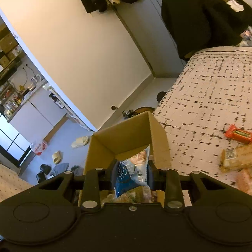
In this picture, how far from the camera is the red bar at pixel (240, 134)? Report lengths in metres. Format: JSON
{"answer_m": 0.206}
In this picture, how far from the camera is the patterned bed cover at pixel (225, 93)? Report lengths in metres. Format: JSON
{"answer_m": 0.298}
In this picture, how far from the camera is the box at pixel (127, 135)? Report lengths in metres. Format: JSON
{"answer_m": 0.318}
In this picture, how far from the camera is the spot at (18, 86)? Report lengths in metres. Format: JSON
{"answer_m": 1.978}
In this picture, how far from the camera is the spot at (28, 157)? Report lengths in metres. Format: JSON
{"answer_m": 2.134}
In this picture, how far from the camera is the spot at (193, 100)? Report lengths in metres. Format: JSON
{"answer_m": 0.357}
